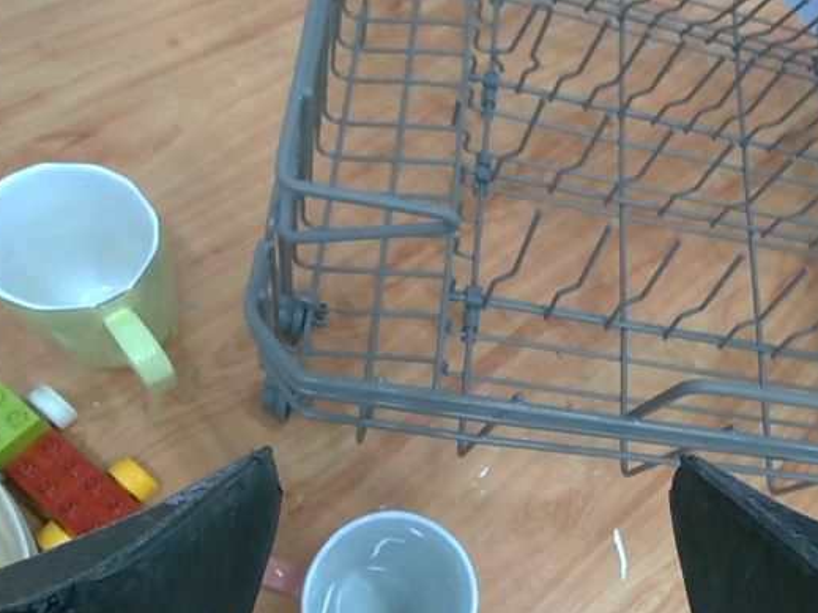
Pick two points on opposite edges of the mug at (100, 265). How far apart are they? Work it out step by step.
True size: about 8.1 cm
Opposite edges: (39, 333), (152, 209)
Size in pixels = sqrt((152 - 39)^2 + (333 - 209)^2) = 168 px
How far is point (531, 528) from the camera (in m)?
0.45
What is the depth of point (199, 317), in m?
0.44
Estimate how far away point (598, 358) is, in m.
0.50
